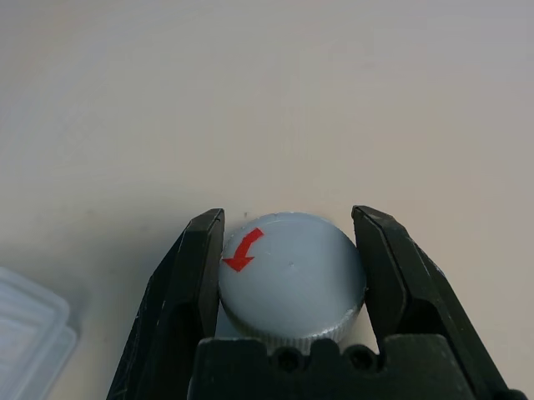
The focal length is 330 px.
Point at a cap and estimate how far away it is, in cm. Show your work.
Position in the image: (292, 277)
Edges: (220, 270), (364, 291)
Apparent size = √((364 - 220)² + (291 - 270)²) = 146 px
Actual size ≈ 4.7 cm
Distance = focal length · actual size / apparent size = 330 · 4.7 / 146 = 10.6 cm
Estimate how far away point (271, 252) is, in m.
0.108
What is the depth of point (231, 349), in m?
0.061
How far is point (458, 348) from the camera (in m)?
0.065
